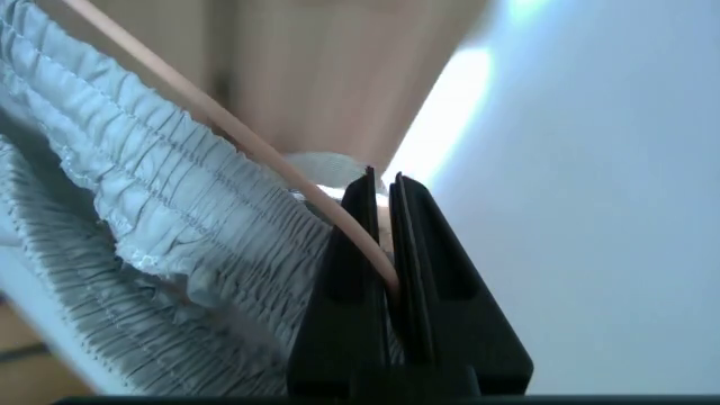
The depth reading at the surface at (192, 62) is 0.805 metres.
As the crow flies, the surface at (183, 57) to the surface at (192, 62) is 0.022 metres.
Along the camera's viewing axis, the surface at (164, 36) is 0.732 metres out.
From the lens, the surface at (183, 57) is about 0.787 metres away.
